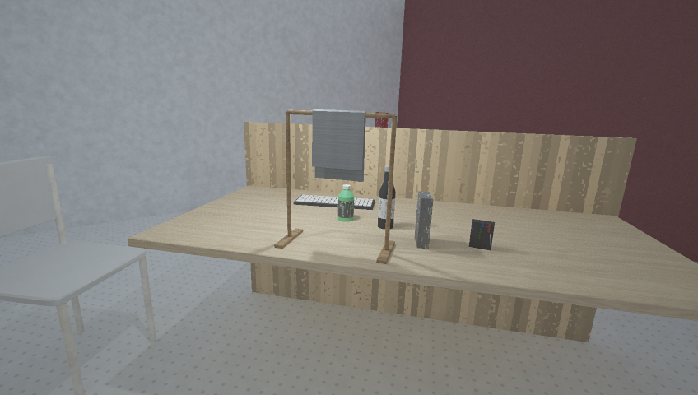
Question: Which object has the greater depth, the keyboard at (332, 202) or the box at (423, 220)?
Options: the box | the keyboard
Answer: the keyboard

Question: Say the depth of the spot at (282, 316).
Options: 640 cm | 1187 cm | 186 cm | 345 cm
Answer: 186 cm

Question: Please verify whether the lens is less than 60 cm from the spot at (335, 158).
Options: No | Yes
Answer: No

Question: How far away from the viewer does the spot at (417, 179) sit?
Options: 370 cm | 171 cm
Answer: 171 cm

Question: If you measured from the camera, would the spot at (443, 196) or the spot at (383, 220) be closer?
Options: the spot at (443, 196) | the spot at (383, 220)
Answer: the spot at (383, 220)

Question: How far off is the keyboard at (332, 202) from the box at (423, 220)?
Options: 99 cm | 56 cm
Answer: 56 cm

